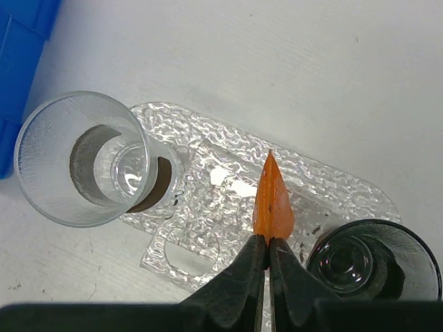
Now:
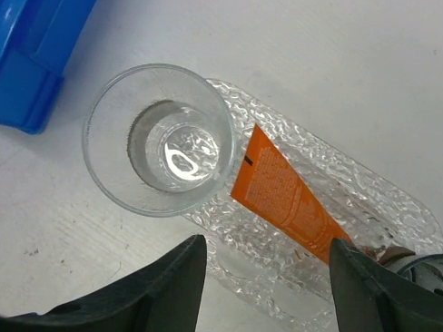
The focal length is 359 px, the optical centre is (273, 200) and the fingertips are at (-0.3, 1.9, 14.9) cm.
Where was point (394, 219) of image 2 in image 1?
[346, 203]
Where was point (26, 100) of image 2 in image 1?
out of view
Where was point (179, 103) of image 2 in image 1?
[111, 126]
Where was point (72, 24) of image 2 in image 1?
[20, 76]
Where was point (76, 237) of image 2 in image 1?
[53, 266]
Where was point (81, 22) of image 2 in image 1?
[29, 73]
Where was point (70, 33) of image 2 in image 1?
[19, 84]
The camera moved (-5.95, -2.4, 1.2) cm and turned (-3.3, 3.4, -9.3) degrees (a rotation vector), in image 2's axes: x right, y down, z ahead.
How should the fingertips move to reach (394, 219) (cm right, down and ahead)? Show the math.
Match in image 1: (346, 203)
Lens distortion: small
With the camera's turn undone = (346, 203) rotated by (3.3, -3.4, 9.3) degrees = (324, 192)
Parallax in x = 324 - 394 = -70 px
Pixels from centre = 324 - 273 = 51 px
Depth = (focal length * move right - pixels from centre * move ahead) / parallax = (359 * (-5.95) - 51 * 1.2) / (-70) = (-2136.05 - 61.2) / (-70) = -2197.25 / (-70) = 31.4 cm
Right of the camera = (x - centre x) * depth / focal length = (394 - 273) * 31.4 / 359 = 10.6 cm
Down from the camera = (y - centre y) * depth / focal length = (219 - 200) * 31.4 / 359 = 1.7 cm
Offset = (right, down, depth) - fingertips = (10.6, 1.7, 31.4) - (-0.3, 1.9, 14.9) = (10.9, -0.2, 16.5) cm
Between the fingers? no
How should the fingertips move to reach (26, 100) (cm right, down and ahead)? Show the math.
Match in image 1: out of view, so can't triangulate
Depth by eye: about 26.4 cm
Right of the camera: about -18.4 cm
Down from the camera: about -7.5 cm
Offset = (right, down, depth) - fingertips = (-18.4, -7.5, 26.4) - (-0.3, 1.9, 14.9) = (-18.1, -9.4, 11.5) cm
Between the fingers? no
